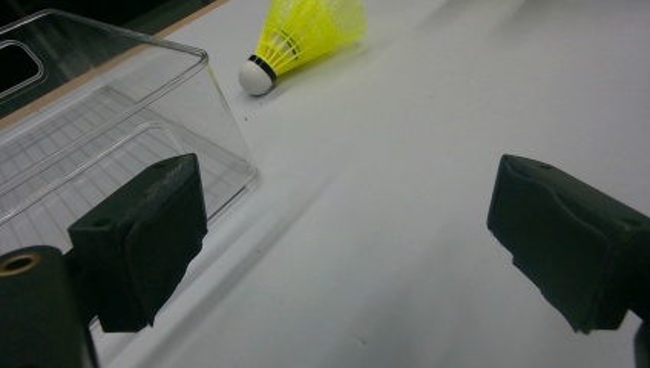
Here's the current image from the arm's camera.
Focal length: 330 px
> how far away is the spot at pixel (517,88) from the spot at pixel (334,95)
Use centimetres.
roughly 12.2 centimetres
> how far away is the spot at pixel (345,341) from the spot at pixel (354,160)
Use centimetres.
roughly 10.3 centimetres
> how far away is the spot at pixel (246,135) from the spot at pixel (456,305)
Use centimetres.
roughly 17.3 centimetres
